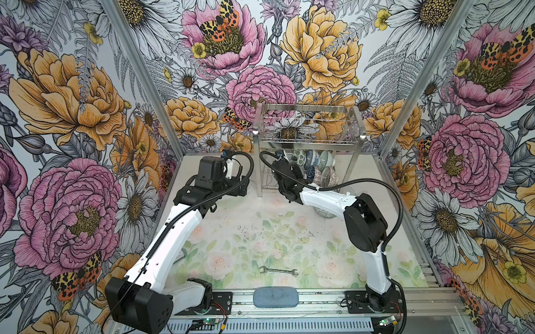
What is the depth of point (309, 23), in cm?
78.5
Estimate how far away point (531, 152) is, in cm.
56.3
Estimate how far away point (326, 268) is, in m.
0.84
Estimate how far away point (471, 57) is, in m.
0.72
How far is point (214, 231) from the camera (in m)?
0.93
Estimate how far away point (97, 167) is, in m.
0.67
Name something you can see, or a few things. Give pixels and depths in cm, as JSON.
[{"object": "mint green glazed bowl", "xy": [326, 159], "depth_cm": 105.2}, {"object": "blue floral porcelain bowl", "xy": [316, 156], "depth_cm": 105.4}, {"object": "aluminium front rail", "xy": [420, 302], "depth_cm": 78.3}, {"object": "blue grey oval sponge", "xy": [263, 297], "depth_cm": 74.5}, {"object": "steel open-end wrench", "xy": [265, 269], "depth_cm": 82.2}]
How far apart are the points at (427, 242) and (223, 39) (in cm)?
120.2
